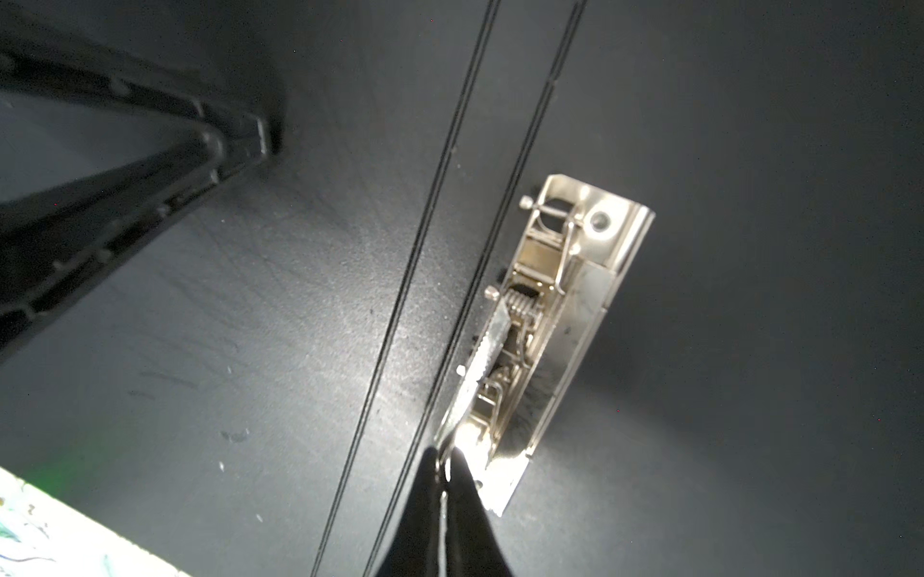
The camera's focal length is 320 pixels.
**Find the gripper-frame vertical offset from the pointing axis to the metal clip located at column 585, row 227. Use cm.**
The gripper's vertical error to the metal clip located at column 585, row 227, expressed in its own frame, is 6.1cm up.

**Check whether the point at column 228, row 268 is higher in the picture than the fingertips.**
Yes.

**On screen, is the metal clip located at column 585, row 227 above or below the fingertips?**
In the frame, the metal clip located at column 585, row 227 is above the fingertips.

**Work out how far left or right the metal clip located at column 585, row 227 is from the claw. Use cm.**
Roughly 3.8cm to the right for the metal clip located at column 585, row 227.

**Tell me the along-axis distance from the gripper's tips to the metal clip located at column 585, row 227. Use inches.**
Still 0.8in.

